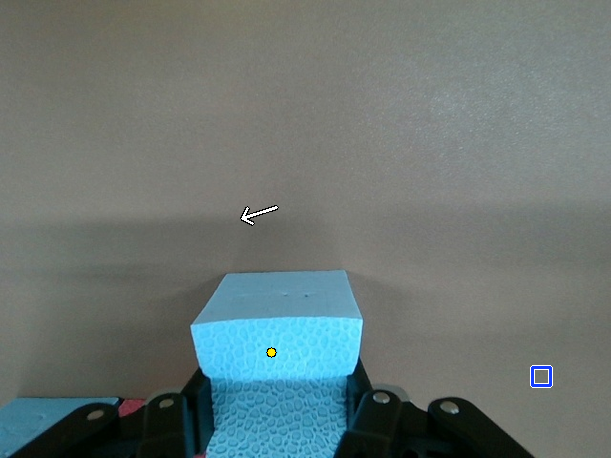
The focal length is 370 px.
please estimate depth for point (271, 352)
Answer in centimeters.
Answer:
12.7 centimetres
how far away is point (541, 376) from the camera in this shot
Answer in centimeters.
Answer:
18.8 centimetres
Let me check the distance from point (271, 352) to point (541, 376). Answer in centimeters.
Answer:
15.0 centimetres
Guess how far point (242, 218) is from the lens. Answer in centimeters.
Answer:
18.0 centimetres
